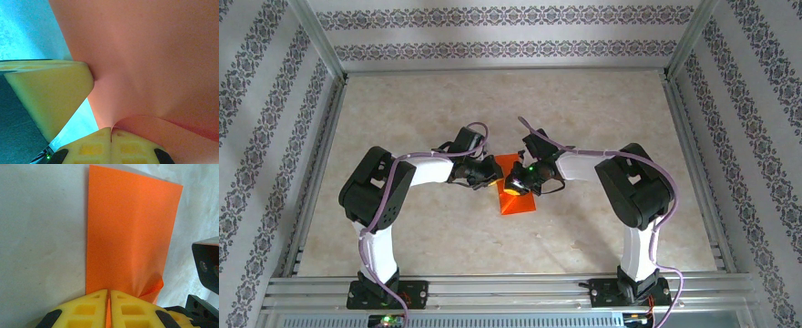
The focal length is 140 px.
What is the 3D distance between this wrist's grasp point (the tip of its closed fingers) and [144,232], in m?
0.05

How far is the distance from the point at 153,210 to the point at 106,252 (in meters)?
0.05

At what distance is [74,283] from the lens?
0.239ft

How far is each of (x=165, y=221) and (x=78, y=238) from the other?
83 millimetres

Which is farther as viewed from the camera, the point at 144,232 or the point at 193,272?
the point at 193,272

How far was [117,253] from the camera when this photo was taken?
88mm

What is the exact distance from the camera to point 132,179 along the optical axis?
76mm

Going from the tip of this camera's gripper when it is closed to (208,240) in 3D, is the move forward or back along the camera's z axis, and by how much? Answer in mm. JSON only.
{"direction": "forward", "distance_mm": 20}

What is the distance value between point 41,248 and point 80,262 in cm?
2.2

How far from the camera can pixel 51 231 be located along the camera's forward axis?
57mm

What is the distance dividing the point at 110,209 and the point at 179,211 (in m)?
0.09

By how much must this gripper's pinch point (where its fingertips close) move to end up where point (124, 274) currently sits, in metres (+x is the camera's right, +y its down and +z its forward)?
(0.012, -0.014, 0.006)

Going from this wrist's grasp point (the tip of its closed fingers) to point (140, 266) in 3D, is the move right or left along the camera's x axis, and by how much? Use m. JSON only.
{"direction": "right", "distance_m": 0.027}

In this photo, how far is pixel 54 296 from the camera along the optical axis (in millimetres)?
67

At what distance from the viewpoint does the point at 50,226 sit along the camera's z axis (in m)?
0.06

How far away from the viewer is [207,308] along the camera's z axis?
0.12 meters

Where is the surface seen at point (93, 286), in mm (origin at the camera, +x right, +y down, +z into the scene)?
(-8, 24, 83)

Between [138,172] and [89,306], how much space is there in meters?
0.08

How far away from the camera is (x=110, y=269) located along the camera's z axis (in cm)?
8.8

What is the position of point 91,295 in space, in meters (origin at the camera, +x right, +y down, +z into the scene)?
(-0.009, 0.029, 0.080)

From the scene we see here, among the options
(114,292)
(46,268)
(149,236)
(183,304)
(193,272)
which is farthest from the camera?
(183,304)

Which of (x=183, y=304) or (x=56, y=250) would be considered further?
(x=183, y=304)

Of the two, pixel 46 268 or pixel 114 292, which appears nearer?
pixel 46 268

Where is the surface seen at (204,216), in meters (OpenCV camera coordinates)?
(0.135, -0.042, 0.184)

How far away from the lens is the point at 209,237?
23.6 centimetres

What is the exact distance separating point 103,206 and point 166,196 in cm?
6.3

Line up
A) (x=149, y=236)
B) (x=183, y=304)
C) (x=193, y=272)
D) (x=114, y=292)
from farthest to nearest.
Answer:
(x=183, y=304) → (x=193, y=272) → (x=149, y=236) → (x=114, y=292)
